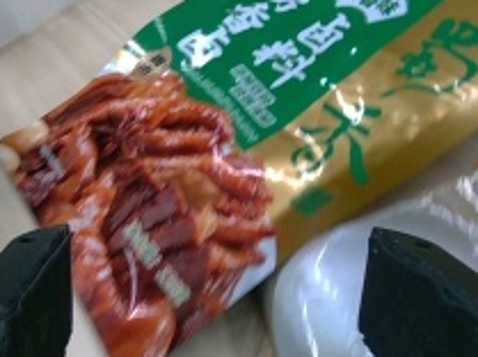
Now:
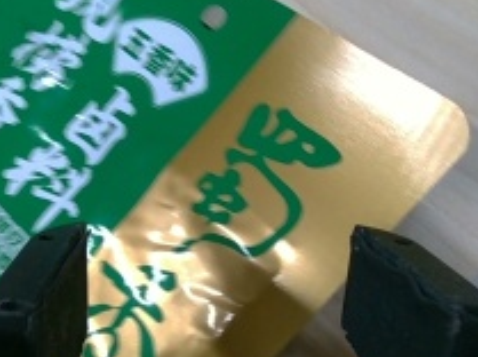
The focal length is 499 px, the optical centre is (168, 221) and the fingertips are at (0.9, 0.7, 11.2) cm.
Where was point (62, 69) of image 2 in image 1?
[295, 3]
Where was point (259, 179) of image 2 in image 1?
[447, 54]
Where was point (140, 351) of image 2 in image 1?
[350, 152]
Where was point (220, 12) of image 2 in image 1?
out of view
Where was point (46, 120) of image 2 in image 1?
[283, 28]
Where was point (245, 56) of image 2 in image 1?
out of view
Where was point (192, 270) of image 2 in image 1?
[394, 104]
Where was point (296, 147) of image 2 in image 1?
[474, 38]
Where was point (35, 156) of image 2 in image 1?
[275, 46]
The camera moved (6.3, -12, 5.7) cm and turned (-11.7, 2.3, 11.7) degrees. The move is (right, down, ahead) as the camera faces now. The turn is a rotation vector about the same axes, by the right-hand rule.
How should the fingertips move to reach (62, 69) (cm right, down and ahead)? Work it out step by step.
In image 1: (295, 3)
Lens distortion: small
Without the rotation = (295, 3) rotated by (11.7, -2.3, -11.7) degrees = (225, -152)
Shift in y = -152 - 69 = -221 px
Pixels from centre = -152 - 221 = -373 px
Depth = (focal length × move down - pixels from centre × move ahead) / shift = (499 × (-12) - (-373) × 5.7) / (-221) = (-5988 - (-2126.1)) / (-221) = -3861.9 / (-221) = 17.5 cm
Right of the camera = (x - centre x) × depth / focal length = (62 - 168) × 17.5 / 499 = -3.7 cm
Down from the camera = (y - centre y) × depth / focal length = (69 - 221) × 17.5 / 499 = -5.3 cm
Offset = (right, down, depth) - fingertips = (-3.7, -5.3, 17.5) - (0.9, 0.7, 11.2) = (-4.6, -6.0, 6.3) cm
Between the fingers? no
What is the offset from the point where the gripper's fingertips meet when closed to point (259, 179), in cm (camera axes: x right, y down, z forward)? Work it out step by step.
In image 1: (447, 54)
Lens distortion: small
Without the rotation = (447, 54) rotated by (11.7, -2.3, -11.7) degrees = (396, -122)
Shift in y = -122 - 179 = -301 px
Pixels from centre = -122 - 221 = -343 px
Depth = (focal length × move down - pixels from centre × move ahead) / shift = (499 × (-12) - (-343) × 5.7) / (-301) = (-5988 - (-1955.1)) / (-301) = -4032.9 / (-301) = 13.4 cm
Right of the camera = (x - centre x) × depth / focal length = (259 - 168) × 13.4 / 499 = 2.4 cm
Down from the camera = (y - centre y) × depth / focal length = (179 - 221) × 13.4 / 499 = -1.1 cm
Offset = (right, down, depth) - fingertips = (2.4, -1.1, 13.4) - (0.9, 0.7, 11.2) = (1.5, -1.8, 2.2) cm
Between the fingers? no
